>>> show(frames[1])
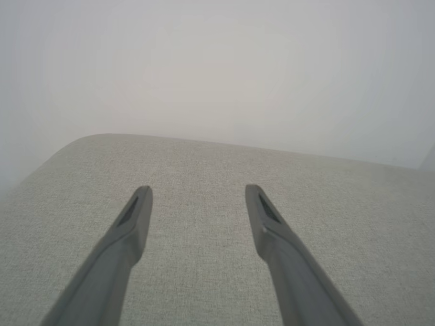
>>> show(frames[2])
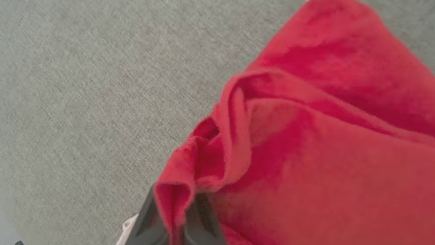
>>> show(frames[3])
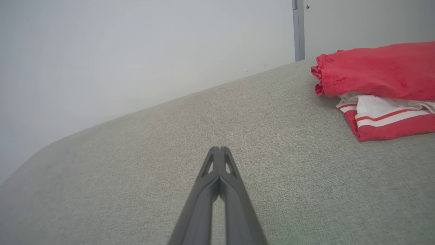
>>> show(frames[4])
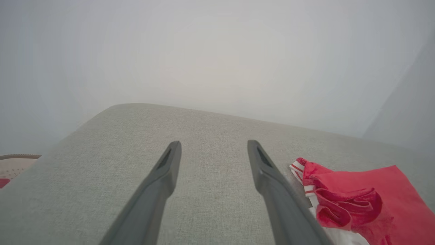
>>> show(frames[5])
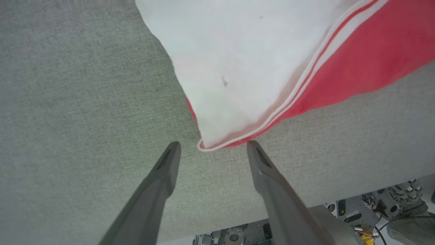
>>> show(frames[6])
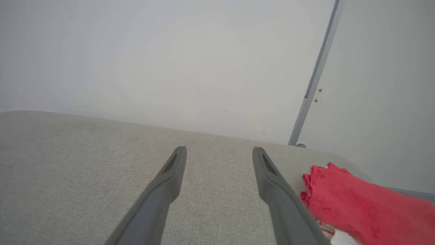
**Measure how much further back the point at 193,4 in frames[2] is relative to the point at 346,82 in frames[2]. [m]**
The point at 193,4 in frames[2] sits 0.045 m further back.

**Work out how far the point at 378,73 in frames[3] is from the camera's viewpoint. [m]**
0.198 m, roughly.

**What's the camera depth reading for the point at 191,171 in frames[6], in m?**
Looks like 0.300 m.

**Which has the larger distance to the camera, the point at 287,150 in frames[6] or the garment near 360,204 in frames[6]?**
The farther one is the point at 287,150 in frames[6].

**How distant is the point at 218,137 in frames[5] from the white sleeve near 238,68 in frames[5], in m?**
0.056 m

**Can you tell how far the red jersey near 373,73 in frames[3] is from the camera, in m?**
The red jersey near 373,73 in frames[3] sits about 0.201 m away.

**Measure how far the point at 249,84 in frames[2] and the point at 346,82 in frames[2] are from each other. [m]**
About 0.040 m apart.

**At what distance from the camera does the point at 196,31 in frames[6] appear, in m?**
Approximately 0.490 m.

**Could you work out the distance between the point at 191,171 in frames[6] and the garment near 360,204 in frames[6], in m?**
approx 0.258 m

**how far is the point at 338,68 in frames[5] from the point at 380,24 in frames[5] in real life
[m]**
approx 0.044 m

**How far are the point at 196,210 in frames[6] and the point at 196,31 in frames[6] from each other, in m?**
I'd say 0.471 m.

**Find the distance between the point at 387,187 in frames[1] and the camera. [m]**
Somewhere near 0.358 m.

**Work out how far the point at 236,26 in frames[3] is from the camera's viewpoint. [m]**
The camera is 0.518 m from the point at 236,26 in frames[3].

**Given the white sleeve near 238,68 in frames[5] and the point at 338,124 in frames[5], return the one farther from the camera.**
The point at 338,124 in frames[5] is further.

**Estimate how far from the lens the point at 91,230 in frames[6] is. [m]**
It's 0.198 m away.

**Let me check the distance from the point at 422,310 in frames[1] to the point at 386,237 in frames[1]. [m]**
0.078 m or so.

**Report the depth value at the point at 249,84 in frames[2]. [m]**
That's 0.128 m.

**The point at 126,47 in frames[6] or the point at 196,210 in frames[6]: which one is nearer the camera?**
It looks like the point at 196,210 in frames[6] is nearer.

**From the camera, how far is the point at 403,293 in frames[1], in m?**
That's 0.238 m.

